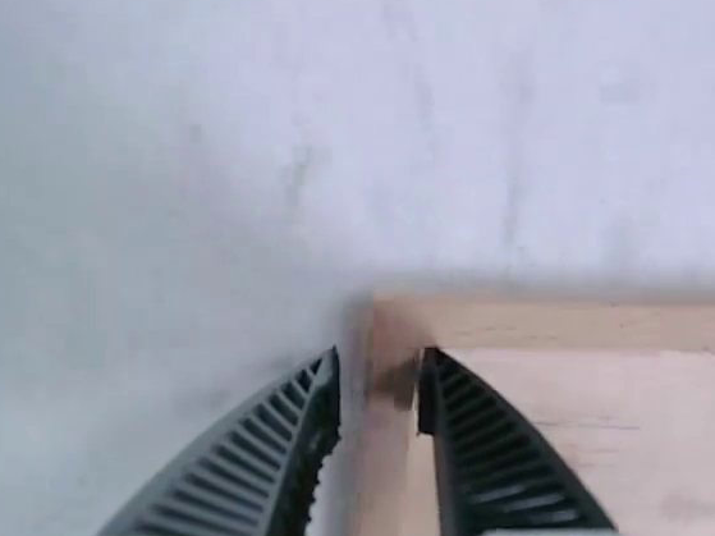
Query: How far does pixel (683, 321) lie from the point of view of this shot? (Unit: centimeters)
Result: 13.2 centimeters
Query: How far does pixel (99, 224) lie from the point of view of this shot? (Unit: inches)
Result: 4.5 inches
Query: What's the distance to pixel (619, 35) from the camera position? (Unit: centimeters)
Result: 11.9 centimeters
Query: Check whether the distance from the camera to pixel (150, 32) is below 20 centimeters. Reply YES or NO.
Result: YES
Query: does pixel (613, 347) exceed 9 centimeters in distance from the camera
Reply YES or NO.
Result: YES
